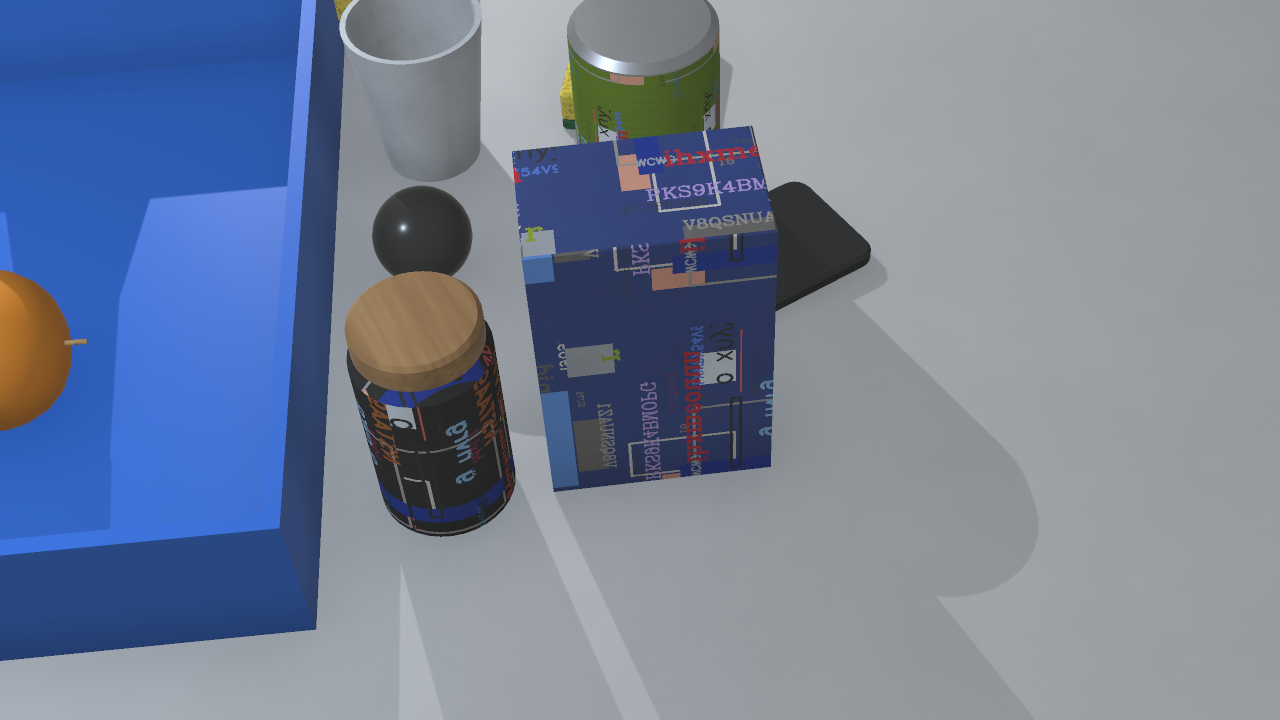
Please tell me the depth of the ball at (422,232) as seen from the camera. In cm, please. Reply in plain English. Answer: The depth is 78.6 centimeters.
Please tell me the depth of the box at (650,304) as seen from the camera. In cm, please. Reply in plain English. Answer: The depth is 64.7 centimeters.
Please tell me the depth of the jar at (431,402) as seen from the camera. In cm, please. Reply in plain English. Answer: The depth is 64.5 centimeters.
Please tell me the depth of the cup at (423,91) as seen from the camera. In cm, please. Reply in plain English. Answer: The depth is 81.7 centimeters.
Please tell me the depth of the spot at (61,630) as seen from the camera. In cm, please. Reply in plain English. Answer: The depth is 67.4 centimeters.
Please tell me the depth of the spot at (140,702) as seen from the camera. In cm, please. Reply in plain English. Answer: The depth is 67.1 centimeters.
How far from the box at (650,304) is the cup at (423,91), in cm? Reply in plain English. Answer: Just about 23.4 centimeters.
